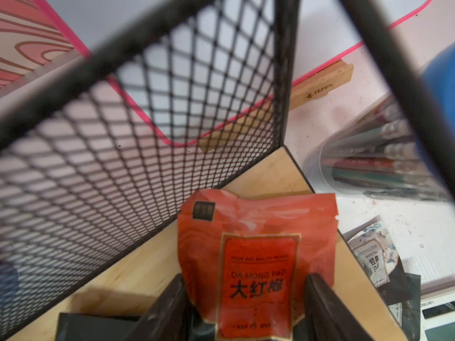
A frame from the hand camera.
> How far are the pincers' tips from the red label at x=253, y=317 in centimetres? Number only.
1.6
